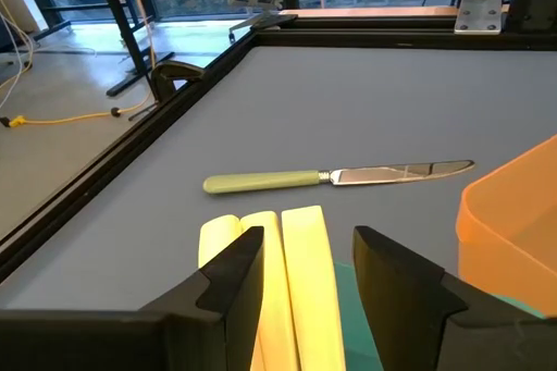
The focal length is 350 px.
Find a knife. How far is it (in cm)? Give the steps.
Pixel: (420, 171)
Edge pixels: (203, 185), (469, 169)
Size in the image = sqrt((469 - 203)**2 + (185 - 169)**2) = 266 px
Physical size ~ 21.1 cm
Depth = focal length * physical size / size in the image = 350 * 21.1 / 266 = 27.8 cm
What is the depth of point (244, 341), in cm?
7.5
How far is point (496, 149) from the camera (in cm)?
28.4
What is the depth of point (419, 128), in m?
0.32
